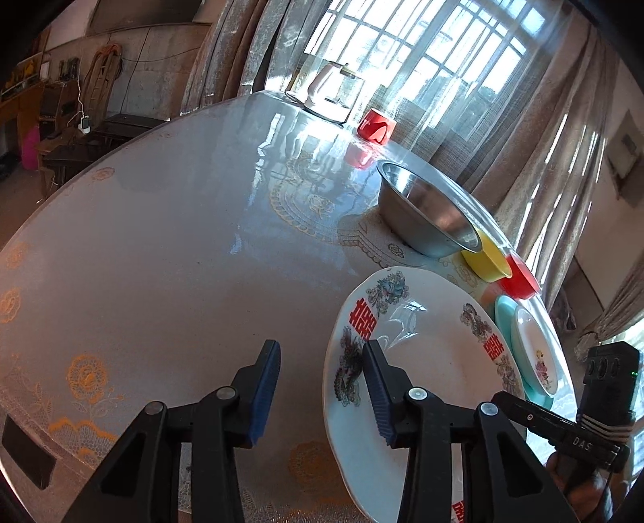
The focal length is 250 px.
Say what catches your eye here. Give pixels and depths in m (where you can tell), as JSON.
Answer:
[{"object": "steel bowl", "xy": [426, 213]}, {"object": "patterned plate", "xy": [426, 362], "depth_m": 0.174}]

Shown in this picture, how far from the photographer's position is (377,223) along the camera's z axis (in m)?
0.286

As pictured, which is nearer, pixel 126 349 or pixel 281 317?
pixel 126 349

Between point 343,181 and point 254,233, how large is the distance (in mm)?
192

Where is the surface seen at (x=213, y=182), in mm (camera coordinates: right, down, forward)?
(-103, -96, 211)

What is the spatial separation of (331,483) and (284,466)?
0.093 ft

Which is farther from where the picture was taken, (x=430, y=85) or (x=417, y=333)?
(x=430, y=85)

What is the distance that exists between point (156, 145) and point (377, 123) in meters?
0.529

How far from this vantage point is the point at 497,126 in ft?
2.667

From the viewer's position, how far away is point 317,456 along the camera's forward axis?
0.355ft

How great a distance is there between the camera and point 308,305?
6.68 inches

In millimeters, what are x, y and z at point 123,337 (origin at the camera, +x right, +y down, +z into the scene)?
(-107, 31, 101)

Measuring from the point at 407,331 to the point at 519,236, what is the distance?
1160 millimetres

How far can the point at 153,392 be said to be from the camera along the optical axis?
94 millimetres

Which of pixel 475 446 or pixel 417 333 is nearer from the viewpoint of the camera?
pixel 475 446

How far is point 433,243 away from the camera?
10.08 inches

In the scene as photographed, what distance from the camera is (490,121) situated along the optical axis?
2.675ft

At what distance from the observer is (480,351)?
0.592ft
